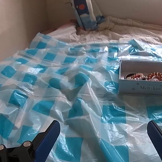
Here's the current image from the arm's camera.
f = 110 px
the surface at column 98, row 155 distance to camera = 15.2 centimetres
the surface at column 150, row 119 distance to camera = 19.7 centimetres
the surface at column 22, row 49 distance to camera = 81.3 centimetres
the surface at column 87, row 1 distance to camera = 79.9 centimetres
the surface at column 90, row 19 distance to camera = 86.7 centimetres
